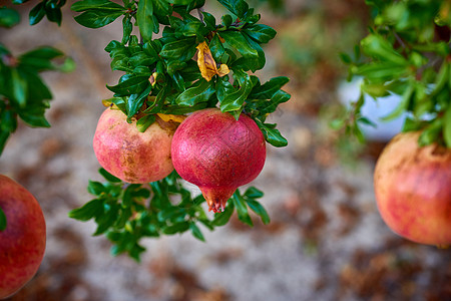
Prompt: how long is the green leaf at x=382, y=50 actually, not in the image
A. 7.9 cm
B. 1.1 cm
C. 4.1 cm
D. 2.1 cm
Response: C

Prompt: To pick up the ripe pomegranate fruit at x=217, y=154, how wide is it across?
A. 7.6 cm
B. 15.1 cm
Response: A

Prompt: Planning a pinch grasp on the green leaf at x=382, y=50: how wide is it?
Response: 1.7 cm

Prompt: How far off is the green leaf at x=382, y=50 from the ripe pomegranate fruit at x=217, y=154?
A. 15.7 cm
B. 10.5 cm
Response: A

